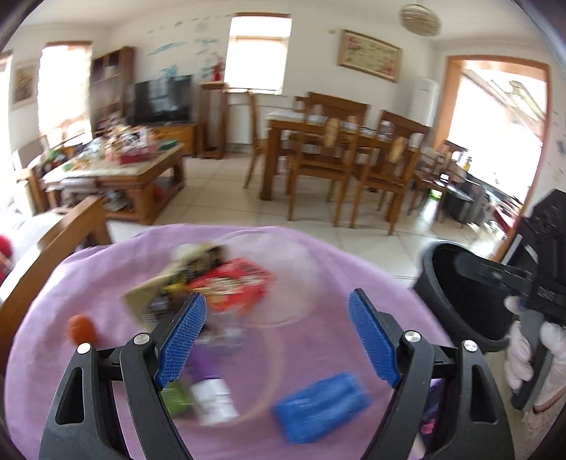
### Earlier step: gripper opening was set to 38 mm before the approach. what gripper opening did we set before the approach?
The gripper opening was set to 38 mm.

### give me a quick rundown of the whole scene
A gripper is over a lilac-covered table with assorted small items and packets on it. Behind it is a tiled living area with wooden furniture and bright windows. Part of another robotic device shows at the right edge.

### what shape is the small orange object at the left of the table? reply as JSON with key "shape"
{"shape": "round"}

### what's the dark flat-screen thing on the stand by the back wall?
a television

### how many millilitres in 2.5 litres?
2500 mL

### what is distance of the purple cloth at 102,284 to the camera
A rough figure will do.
0.2 m.

